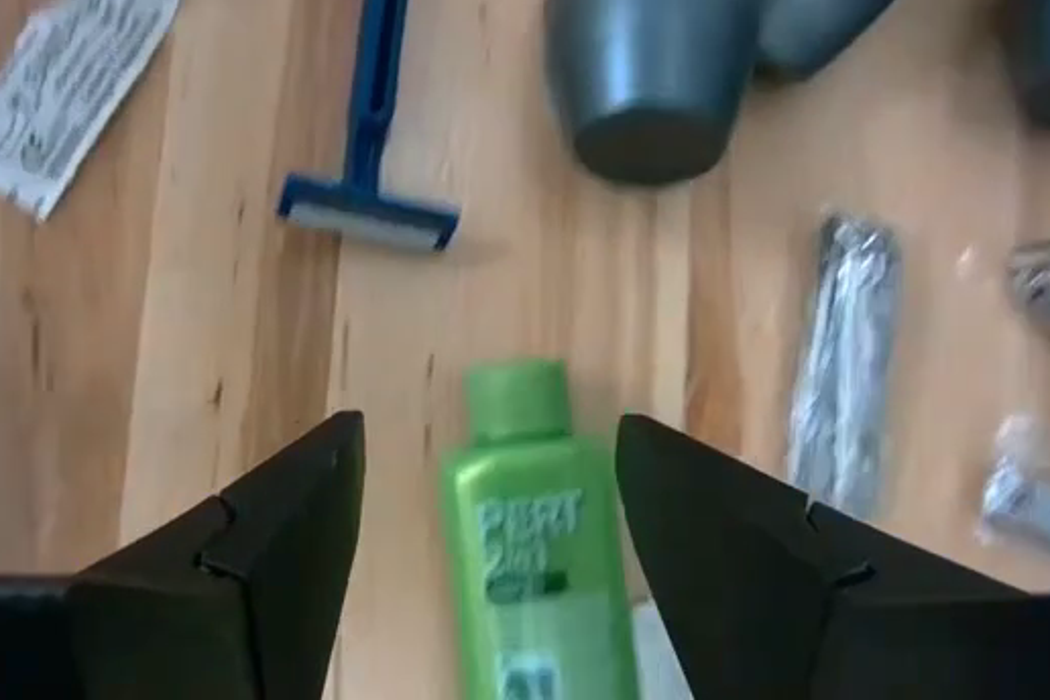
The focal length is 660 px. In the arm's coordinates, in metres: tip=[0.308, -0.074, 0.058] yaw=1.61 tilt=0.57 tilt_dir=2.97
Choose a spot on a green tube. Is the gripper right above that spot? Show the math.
Green tube: at (536, 528)
Where the gripper would land: (469, 457)
Error right in the image ~ 0.012 m
Error up in the image ~ -0.013 m
Image right, in the arm's axes = (cos(yaw), sin(yaw)) = (cos(1.61), sin(1.61)) = (-0.039, 0.999)
Image up, in the arm's axes = (-sin(yaw), cos(yaw)) = (-0.999, -0.039)
Move = error right * image right + error up * image up = 0.012 * (-0.039, 0.999) + (-0.013) * (-0.999, -0.039) = (0.013, 0.012) m
Goal = tip + move = (0.308, -0.074) + (0.013, 0.012) = (0.321, -0.062) m
Length of the move = sqrt(0.013**2 + 0.012**2) = 0.018 m
Lined up (within 0.02 m)? 0.018 < 0.02, so yes
